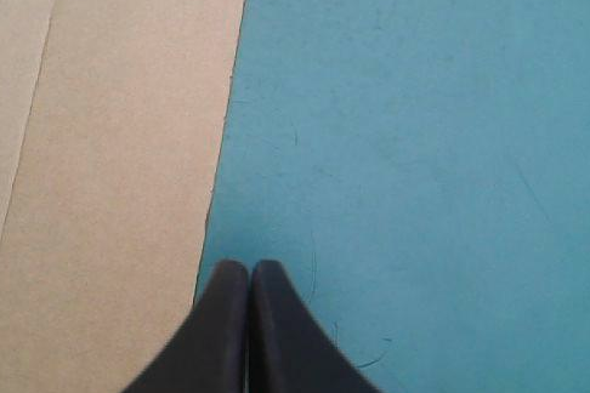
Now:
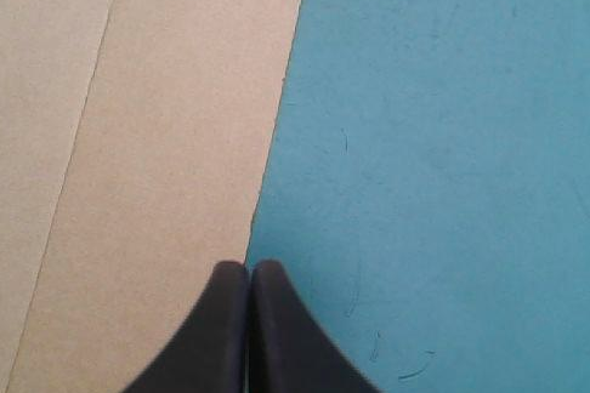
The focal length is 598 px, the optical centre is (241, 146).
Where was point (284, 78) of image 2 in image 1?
[232, 75]
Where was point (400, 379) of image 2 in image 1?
[359, 368]
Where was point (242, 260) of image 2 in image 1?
[197, 260]
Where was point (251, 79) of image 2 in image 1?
[199, 78]
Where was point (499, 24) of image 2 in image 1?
[440, 13]
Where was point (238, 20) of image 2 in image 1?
[183, 19]
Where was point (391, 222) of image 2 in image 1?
[344, 213]
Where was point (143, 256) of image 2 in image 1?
[97, 263]
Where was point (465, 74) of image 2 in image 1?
[409, 64]
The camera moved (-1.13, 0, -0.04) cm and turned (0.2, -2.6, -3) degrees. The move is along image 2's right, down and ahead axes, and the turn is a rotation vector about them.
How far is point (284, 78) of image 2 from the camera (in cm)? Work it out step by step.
Same point in image 1: (232, 75)
Lens distortion: small
Corrected for the turn = (232, 75) rotated by (-0.2, 2.6, 3) degrees = (263, 77)
Disparity in x = 263 − 284 = -21 px
Pixels from centre = 263 − 241 = 22 px
Depth = (focal length × move right − pixels from centre × move ahead) / disparity = (598 × (-1.13) − 22 × (-0.04)) / (-21) = (-675.74 − (-0.88)) / (-21) = -674.86 / (-21) = 32.1 cm
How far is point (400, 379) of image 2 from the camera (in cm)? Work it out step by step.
Same point in image 1: (359, 368)
Lens distortion: small
Corrected for the turn = (359, 368) rotated by (-0.2, 2.6, 3) degrees = (376, 379)
Disparity in x = 376 − 400 = -24 px
Pixels from centre = 376 − 241 = 135 px
Depth = (focal length × move right − pixels from centre × move ahead) / disparity = (598 × (-1.13) − 135 × (-0.04)) / (-24) = (-675.74 − (-5.4)) / (-24) = -670.34 / (-24) = 27.9 cm
